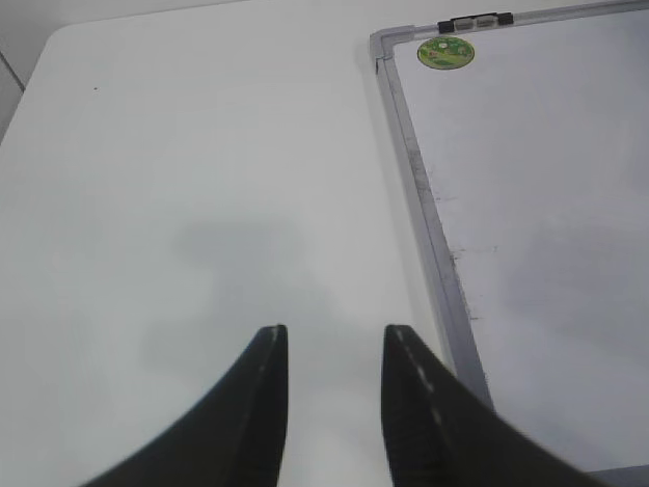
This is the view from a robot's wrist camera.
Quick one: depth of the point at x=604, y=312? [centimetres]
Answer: 34.9 centimetres
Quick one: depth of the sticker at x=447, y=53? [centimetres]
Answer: 53.3 centimetres
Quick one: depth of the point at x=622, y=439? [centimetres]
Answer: 30.0 centimetres
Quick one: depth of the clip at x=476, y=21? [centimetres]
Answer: 55.9 centimetres
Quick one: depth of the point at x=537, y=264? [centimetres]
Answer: 37.4 centimetres
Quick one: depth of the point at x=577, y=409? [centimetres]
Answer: 31.1 centimetres
